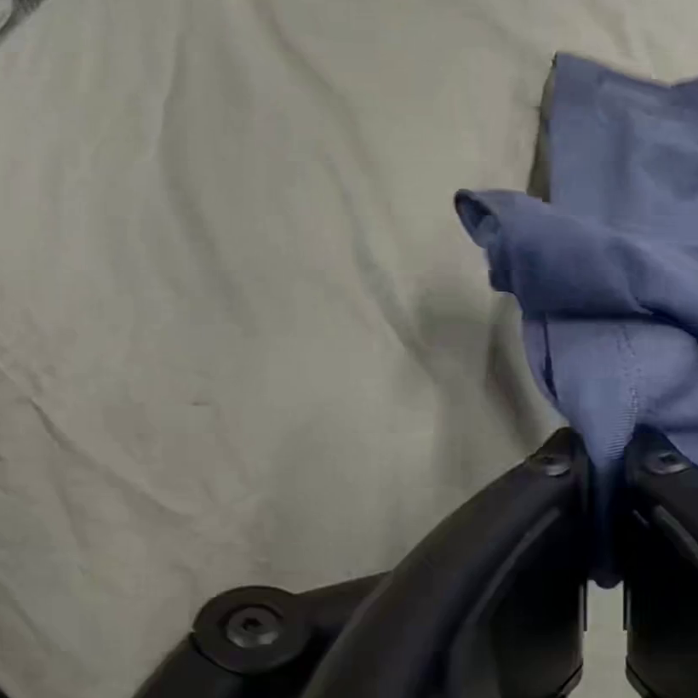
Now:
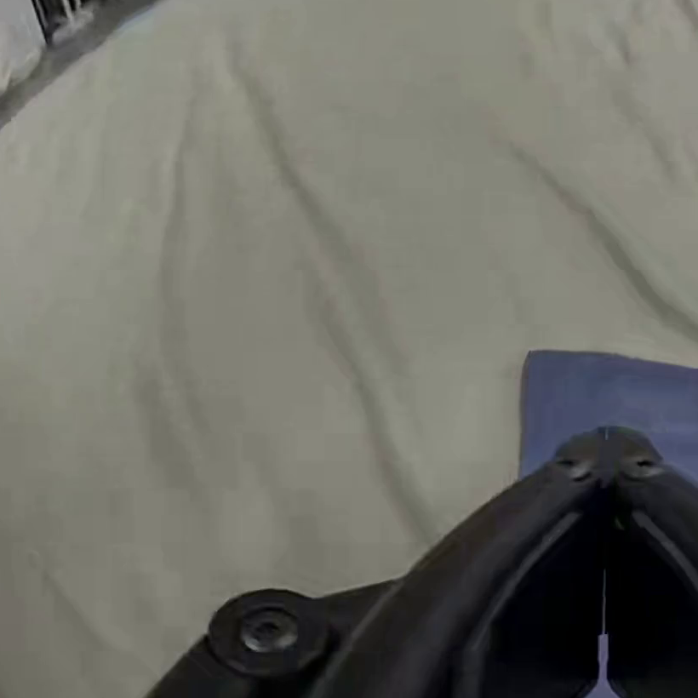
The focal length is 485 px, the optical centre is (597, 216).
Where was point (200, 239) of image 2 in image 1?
[201, 100]
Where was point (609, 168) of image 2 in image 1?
[570, 40]
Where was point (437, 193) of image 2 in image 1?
[417, 55]
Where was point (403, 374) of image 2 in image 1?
[383, 188]
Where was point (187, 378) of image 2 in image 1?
[187, 208]
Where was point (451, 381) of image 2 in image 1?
[424, 194]
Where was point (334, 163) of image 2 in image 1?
[325, 35]
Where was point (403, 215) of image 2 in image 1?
[387, 72]
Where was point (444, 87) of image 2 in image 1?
out of view
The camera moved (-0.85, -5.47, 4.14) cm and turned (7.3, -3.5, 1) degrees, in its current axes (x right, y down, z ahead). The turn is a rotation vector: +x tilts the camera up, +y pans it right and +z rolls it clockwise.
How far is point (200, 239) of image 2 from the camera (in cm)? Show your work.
In image 1: (201, 100)
Lens distortion: too large to triangulate
Depth by eye ≈ 23.5 cm
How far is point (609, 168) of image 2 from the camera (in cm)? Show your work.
In image 1: (570, 40)
Lens distortion: too large to triangulate
Depth by eye ≈ 32.6 cm
